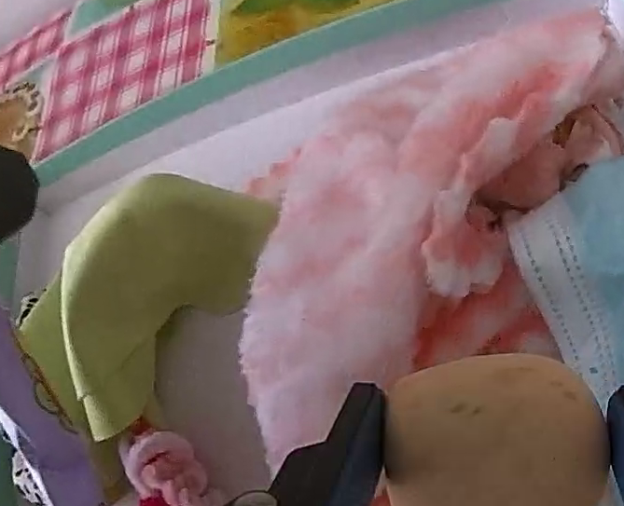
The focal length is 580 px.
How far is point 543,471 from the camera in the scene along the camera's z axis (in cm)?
9.7

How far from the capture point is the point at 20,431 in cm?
10.9

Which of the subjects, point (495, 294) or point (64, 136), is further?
point (64, 136)

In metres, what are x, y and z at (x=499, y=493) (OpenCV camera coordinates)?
(0.034, 0.047, 0.100)

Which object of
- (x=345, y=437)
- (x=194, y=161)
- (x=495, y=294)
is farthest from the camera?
(x=194, y=161)

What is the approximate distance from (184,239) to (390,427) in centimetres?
10.1

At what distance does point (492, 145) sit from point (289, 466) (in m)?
0.08

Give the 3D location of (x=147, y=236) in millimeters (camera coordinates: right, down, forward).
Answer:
(-53, -5, 177)

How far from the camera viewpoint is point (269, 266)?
0.16 meters

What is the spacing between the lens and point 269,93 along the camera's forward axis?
9.05 inches

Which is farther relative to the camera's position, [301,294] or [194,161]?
[194,161]

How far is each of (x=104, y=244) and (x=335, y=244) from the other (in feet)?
0.26

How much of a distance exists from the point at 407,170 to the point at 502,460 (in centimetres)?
6.6

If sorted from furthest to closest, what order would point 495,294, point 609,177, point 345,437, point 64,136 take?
point 64,136
point 495,294
point 609,177
point 345,437

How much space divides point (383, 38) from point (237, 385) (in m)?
0.14

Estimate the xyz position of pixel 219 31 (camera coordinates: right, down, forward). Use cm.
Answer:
(-5.3, -11.2, 28.0)

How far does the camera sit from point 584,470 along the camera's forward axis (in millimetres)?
96

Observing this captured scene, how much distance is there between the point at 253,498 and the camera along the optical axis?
84 mm

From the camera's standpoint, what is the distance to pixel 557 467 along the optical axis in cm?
9.6

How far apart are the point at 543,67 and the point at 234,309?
133 mm

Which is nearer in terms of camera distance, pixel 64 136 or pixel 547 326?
pixel 547 326

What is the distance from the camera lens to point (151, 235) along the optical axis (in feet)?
0.58

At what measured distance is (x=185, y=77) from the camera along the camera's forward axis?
27.7 centimetres
